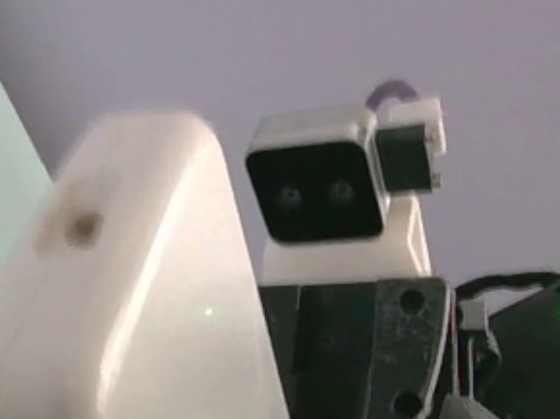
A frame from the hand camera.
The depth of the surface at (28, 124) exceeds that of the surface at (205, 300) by 0.779 meters.
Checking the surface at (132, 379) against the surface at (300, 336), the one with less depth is the surface at (132, 379).
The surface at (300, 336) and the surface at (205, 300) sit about 0.155 meters from each other.
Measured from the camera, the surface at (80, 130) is 0.859 meters away.
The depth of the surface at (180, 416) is 0.079 meters.
